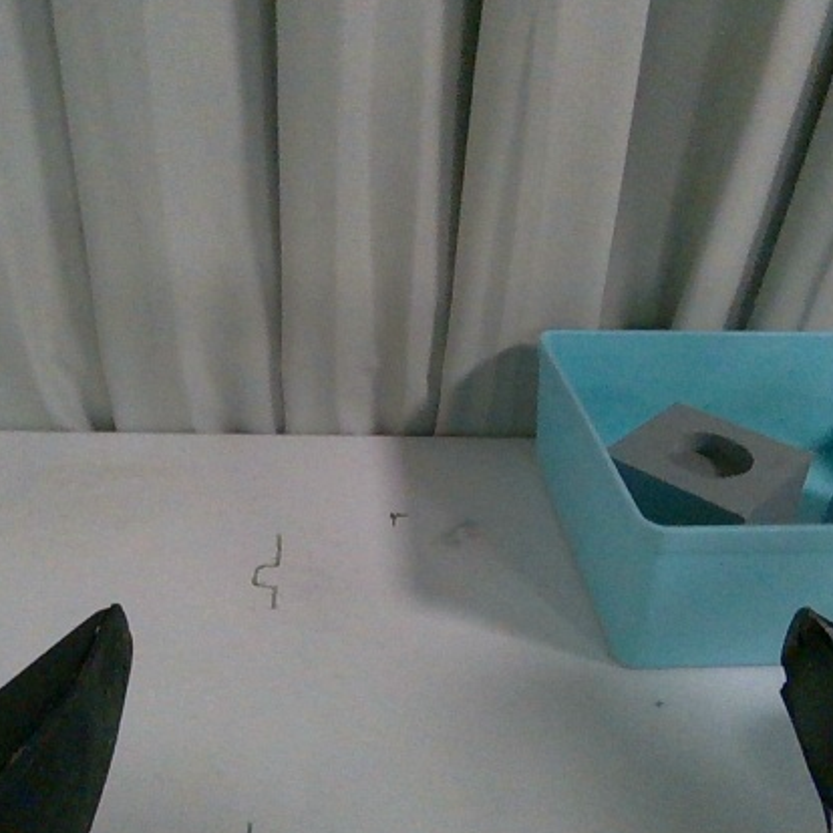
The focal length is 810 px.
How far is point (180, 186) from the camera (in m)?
0.518
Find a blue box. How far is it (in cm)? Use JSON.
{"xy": [683, 596], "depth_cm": 40.3}
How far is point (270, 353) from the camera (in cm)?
59.8
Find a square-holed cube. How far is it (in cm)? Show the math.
Position in the image: (697, 467)
Endpoints: (615, 445), (796, 506)
Apparent span = sqrt((796 - 615)^2 + (506 - 445)^2) = 191 px
True span ≈ 11.2 cm
Distance = focal length * true span / apparent span = 810 * 11.2 / 191 = 47.5 cm
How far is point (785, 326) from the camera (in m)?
0.588
